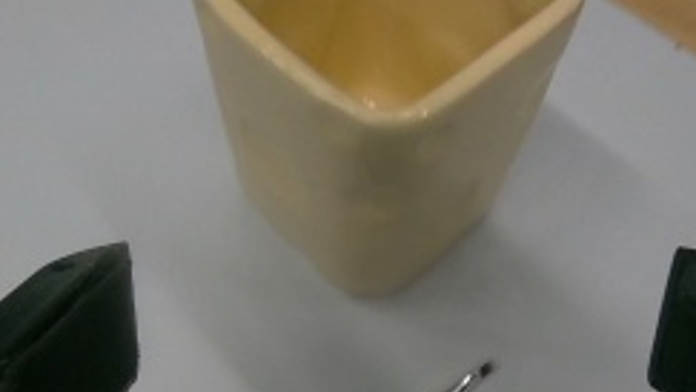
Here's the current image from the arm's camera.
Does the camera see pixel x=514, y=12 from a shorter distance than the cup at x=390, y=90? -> yes
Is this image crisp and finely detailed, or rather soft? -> The image is rather soft, with blurry edges and little fine detail.
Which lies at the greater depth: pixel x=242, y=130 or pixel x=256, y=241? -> pixel x=256, y=241
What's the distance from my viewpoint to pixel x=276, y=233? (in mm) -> 246 mm
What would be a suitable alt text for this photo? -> A cream-coloured cup stands on a pale surface between two dark gripper fingers.
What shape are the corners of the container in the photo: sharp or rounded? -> The container's visible corners are rounded.
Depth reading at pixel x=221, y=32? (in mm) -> 160 mm
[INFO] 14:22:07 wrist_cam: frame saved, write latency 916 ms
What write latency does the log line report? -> 916 ms
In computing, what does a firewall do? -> A firewall monitors network traffic and blocks or allows it according to set rules.
